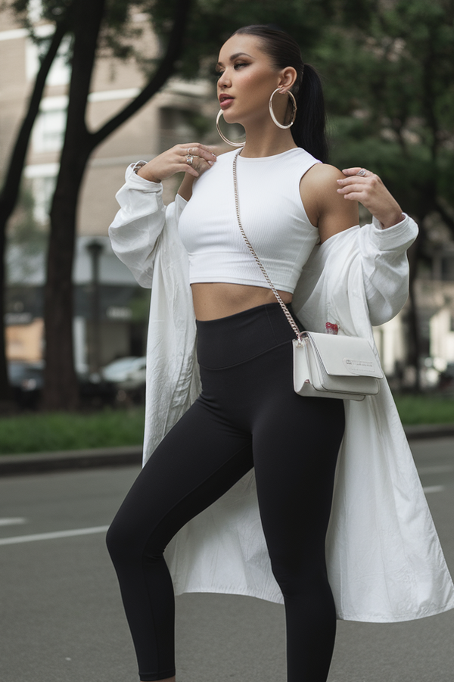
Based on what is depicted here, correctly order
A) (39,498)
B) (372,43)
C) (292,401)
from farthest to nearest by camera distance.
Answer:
(372,43) > (39,498) > (292,401)

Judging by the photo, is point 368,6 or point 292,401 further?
point 368,6

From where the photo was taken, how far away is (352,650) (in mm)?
4687

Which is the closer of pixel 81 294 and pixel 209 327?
pixel 209 327

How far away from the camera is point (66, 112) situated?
16873mm

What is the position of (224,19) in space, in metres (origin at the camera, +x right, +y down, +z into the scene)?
(-0.04, -5.13, 18.72)

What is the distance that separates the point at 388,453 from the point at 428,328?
192 feet

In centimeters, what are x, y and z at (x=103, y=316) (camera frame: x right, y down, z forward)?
(-475, -95, 4461)

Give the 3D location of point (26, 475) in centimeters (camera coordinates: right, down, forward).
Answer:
(-231, 156, 1336)

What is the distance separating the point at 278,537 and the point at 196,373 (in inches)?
22.1

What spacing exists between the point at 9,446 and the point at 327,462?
11.6 m

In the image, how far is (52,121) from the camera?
46.7m

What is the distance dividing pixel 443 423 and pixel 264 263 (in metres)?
17.5

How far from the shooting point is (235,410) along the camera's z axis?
2.96m

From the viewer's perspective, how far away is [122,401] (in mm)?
25639

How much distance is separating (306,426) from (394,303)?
39 centimetres

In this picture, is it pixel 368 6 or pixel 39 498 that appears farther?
pixel 368 6

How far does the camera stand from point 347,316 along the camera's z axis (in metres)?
3.00

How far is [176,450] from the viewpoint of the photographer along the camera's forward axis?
9.82 feet

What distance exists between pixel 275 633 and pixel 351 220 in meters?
2.59

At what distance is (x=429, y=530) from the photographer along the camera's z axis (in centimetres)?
298

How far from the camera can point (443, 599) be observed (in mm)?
2975

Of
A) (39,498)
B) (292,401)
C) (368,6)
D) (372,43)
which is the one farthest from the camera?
(372,43)
